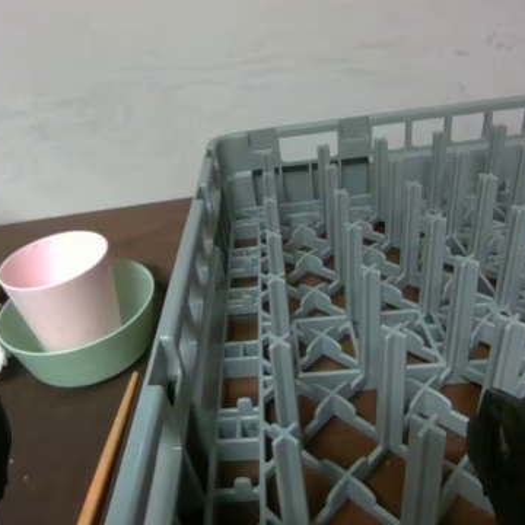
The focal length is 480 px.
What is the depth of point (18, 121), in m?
0.57
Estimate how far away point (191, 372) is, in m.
0.25
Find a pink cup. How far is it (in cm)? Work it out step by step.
Pixel: (56, 286)
Opposite edges: (16, 307), (112, 275)
Size in pixels = √((112 - 16)² + (307 - 275)²) = 101 px
True size ≈ 6.5 cm
Distance from the camera = focal length × true size / size in pixels = 480 × 6.5 / 101 = 30.9 cm
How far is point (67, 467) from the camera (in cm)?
28.7
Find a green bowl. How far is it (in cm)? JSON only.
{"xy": [85, 365], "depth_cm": 31.8}
